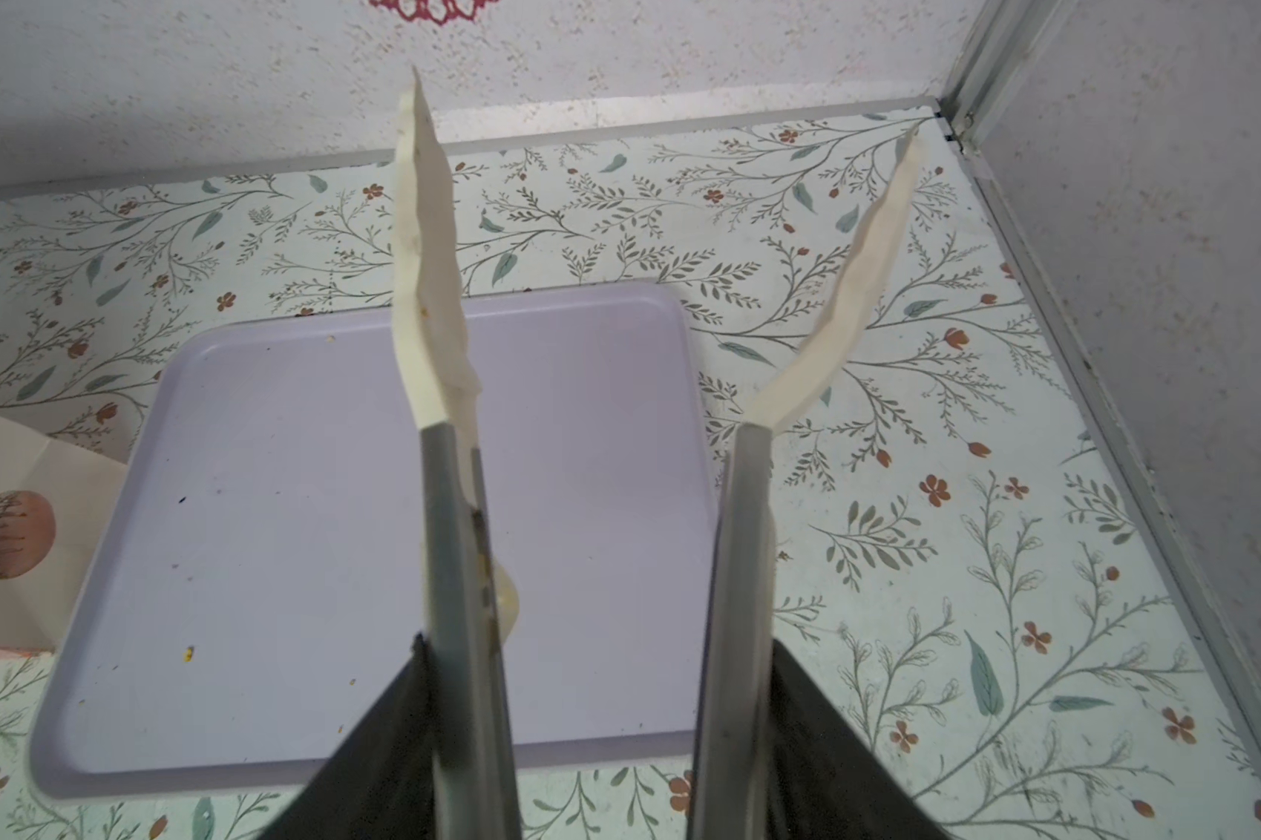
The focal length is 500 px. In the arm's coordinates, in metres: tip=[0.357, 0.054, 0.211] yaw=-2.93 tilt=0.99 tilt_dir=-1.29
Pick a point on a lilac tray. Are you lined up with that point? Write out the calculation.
Lilac tray: pixel (283, 490)
Where the gripper would land if lowered straight down: (639, 680)
Error right in the picture ≈ -0.226 m
Error up in the picture ≈ 0.103 m
Picture right, in the arm's axes = (cos(yaw), sin(yaw)) = (cos(-2.93), sin(-2.93)) = (-0.978, -0.210)
Picture up, in the arm's axes = (-sin(yaw), cos(yaw)) = (0.210, -0.978)
Move = error right × picture right + error up × picture up = -0.226 × (-0.978, -0.210) + 0.103 × (0.210, -0.978) = (0.243, -0.053) m
Goal = tip + move = (0.357, 0.054) + (0.243, -0.053) = (0.600, 0.001) m
Distance to move = √(0.243² + (-0.053)²) = 0.249 m
Lined up (within 0.02 m)? 0.249 ≥ 0.02, so no
